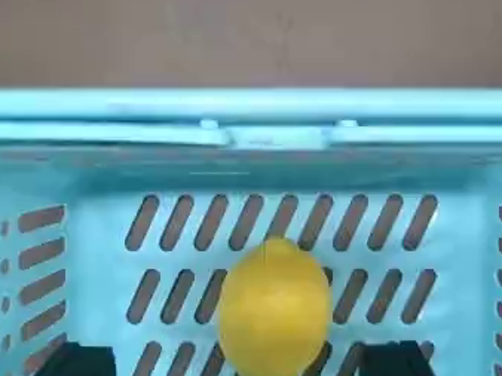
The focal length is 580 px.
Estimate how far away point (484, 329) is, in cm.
35.5
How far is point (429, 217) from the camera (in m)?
0.360
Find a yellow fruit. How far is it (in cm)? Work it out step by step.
Position in the image: (275, 308)
Endpoints: (228, 359), (320, 266)
Apparent span = sqrt((320 - 228)^2 + (359 - 266)^2) = 131 px
Real span ≈ 7.2 cm
Depth = focal length * real span / apparent span = 580 * 7.2 / 131 = 31.9 cm
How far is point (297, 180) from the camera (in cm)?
35.9
